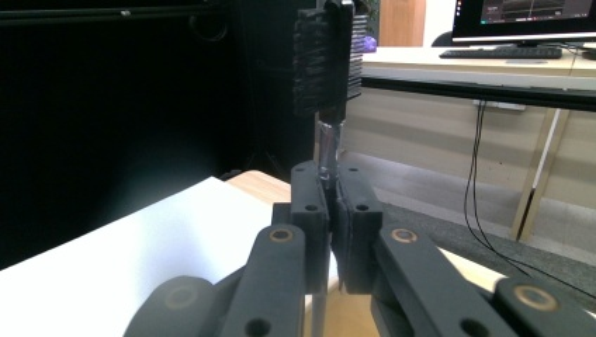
how far apart the brush at pixel [326, 106] and the surface at [425, 146]
(in centimeters) Digits only.
Answer: 144
Tell me which of the brush at pixel [326, 106] and the surface at [371, 138] is more distant from the lens.
Answer: surface at [371, 138]
Report the depth value at the surface at [447, 212]. (in centimeters) Digits only.
Answer: 150
What's the depth to the surface at [591, 163]? (in centimeters) Digits only.
Answer: 105
Find the depth of the surface at [425, 146]. (in centimeters) Digits only.
Answer: 141
